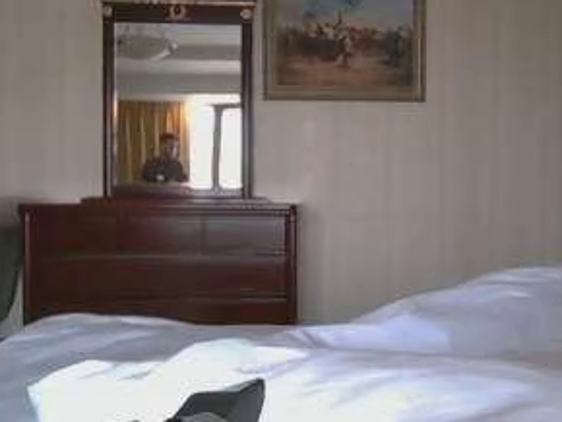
How far from the camera would you say the spot at pixel [2, 90] is? [m] Roughly is fine.
3.8 m
distance from camera to the spot at pixel [547, 53]? [m] Roughly is fine.
3.7 m
From where this photo was taken, how far away is the spot at pixel [76, 211]? [m] Roughly is fine.
3.3 m
Along the viewing direction, how far away is the spot at pixel [194, 320]? [m] Roughly is fine.
3.3 m
